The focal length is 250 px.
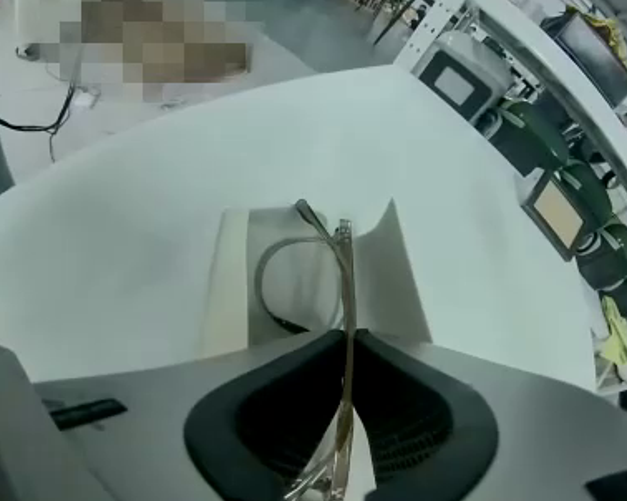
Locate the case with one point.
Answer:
(231,279)

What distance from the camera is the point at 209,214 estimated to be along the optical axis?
14.9 centimetres

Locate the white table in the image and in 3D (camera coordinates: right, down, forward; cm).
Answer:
(138, 171), at (-11.2, -4.5, 14.0)

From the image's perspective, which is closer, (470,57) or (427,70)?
(470,57)

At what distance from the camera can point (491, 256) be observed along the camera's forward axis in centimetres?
24.6

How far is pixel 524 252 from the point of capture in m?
0.283

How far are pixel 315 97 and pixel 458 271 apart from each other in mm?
243

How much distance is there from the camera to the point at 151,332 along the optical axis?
11.2 cm

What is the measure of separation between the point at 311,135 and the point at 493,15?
54.2cm

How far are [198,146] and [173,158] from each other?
0.020m

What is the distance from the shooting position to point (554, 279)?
0.948ft

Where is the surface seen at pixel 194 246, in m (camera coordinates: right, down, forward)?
(-0.066, -0.001, 0.138)

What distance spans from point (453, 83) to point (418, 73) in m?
0.123

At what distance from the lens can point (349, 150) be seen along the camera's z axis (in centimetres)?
22.9

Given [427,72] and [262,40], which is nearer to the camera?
[427,72]

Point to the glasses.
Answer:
(349, 279)

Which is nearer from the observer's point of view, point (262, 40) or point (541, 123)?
point (541, 123)

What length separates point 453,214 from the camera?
25.1 cm

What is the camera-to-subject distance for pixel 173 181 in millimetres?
147

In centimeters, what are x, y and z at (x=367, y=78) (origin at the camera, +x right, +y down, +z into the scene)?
(8.1, -27.7, 33.8)
